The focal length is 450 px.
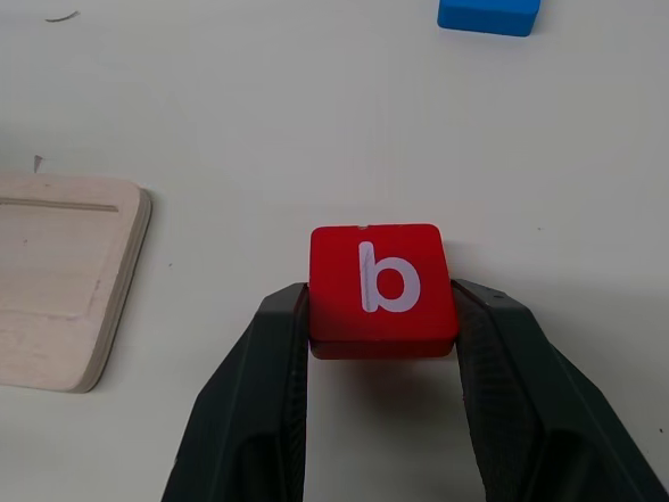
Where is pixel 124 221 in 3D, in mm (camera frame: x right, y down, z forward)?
(-64, -9, 135)

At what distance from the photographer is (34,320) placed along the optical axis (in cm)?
12.5

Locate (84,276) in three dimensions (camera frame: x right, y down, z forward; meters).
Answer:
(-0.073, 0.007, 0.130)

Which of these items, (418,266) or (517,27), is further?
(517,27)

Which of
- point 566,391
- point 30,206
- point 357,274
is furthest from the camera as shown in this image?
point 30,206

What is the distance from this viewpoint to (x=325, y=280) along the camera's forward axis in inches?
3.83

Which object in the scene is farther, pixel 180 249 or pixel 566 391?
pixel 180 249

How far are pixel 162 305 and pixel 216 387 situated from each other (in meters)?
0.069

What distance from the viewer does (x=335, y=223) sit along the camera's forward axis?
13.2 cm

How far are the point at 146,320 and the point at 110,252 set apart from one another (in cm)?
2.3

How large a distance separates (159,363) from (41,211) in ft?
0.217

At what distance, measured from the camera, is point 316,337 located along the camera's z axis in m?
0.091

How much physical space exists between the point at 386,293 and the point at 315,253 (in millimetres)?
18

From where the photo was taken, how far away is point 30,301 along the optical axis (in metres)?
0.127

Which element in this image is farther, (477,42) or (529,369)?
(477,42)

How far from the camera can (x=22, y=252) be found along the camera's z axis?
13.4cm

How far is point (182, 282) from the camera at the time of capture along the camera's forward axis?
0.425 feet

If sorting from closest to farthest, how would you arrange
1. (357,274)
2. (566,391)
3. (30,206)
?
(566,391) → (357,274) → (30,206)

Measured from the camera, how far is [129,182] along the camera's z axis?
0.460 feet

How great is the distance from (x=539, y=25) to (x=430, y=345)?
13.8cm

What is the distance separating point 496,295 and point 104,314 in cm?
10.2

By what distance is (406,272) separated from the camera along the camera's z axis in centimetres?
9.8

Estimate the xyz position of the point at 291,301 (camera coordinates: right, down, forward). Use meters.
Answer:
(-0.008, 0.009, 0.085)
